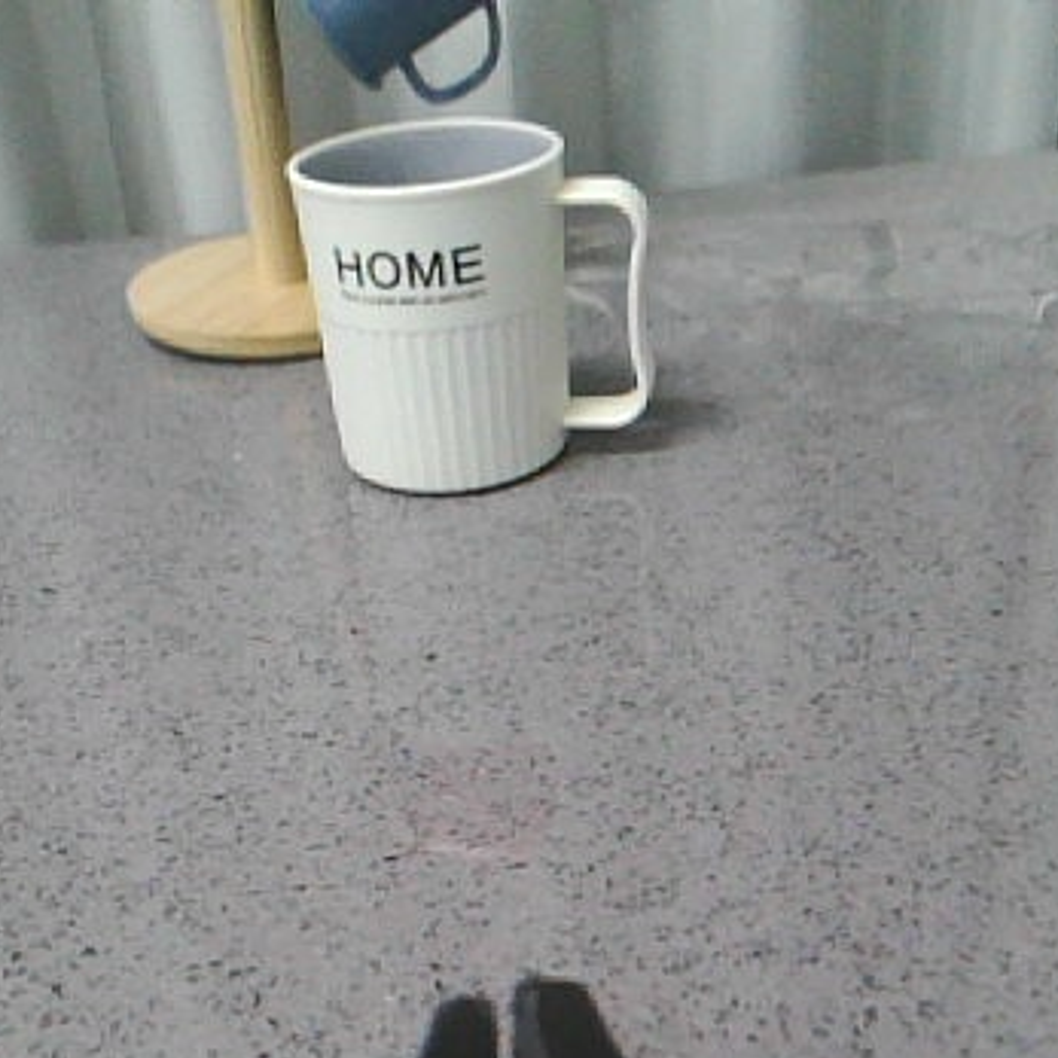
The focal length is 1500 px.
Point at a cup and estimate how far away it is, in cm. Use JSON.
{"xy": [431, 221], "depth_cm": 42.3}
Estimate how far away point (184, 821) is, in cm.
34.5
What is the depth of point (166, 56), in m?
0.71
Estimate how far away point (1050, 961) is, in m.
0.29
